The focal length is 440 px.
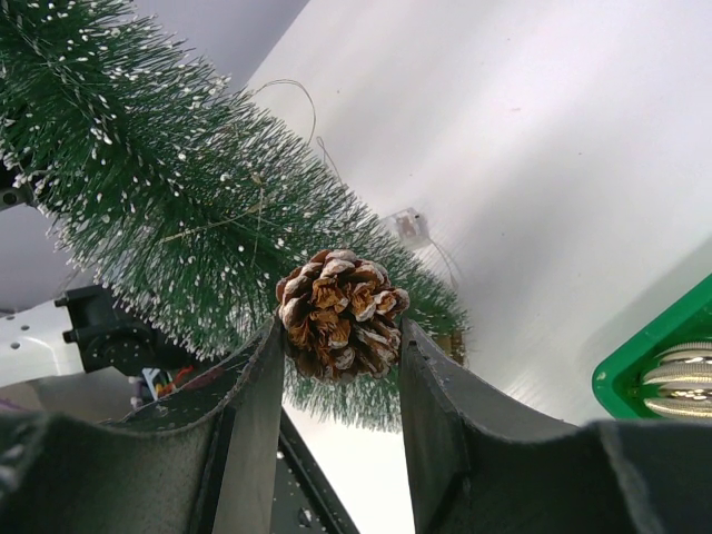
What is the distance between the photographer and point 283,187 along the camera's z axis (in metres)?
0.173

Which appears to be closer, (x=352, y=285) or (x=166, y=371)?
(x=352, y=285)

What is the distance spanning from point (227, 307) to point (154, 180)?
5.4 cm

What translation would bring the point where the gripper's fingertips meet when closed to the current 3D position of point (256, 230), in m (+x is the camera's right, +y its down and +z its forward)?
(-0.034, -0.035, 0.018)

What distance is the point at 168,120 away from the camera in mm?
148

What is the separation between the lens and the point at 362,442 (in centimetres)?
41.3

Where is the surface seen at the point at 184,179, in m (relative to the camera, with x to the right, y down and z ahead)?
(-0.061, -0.032, 0.153)

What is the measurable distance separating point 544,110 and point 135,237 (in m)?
0.375

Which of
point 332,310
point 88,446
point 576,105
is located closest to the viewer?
point 88,446

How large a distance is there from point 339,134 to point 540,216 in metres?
0.254

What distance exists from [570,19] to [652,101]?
0.387ft

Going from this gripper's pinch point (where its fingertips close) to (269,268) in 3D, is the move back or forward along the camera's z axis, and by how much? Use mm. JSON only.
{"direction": "forward", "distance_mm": 22}

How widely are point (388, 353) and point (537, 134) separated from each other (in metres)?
0.350

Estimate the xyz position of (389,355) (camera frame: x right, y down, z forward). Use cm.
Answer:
(0.9, 2.3, 12.1)

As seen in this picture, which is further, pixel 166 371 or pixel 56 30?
pixel 166 371

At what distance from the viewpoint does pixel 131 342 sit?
448mm

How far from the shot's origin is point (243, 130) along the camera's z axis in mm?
159

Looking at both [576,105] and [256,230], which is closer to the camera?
[256,230]

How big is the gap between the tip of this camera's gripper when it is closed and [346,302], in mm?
24

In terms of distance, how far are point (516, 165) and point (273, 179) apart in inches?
11.72

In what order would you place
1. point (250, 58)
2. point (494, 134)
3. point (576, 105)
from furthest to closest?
1. point (250, 58)
2. point (494, 134)
3. point (576, 105)

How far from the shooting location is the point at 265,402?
0.081 metres

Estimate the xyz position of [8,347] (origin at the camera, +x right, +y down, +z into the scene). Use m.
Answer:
(-0.318, 0.070, 0.394)

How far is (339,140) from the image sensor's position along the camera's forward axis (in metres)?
0.514

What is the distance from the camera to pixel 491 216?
40.0 cm

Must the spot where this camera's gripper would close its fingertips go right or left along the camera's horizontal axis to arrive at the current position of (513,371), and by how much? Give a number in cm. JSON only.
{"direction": "right", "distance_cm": 13.4}

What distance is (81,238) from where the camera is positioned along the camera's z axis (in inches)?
5.95
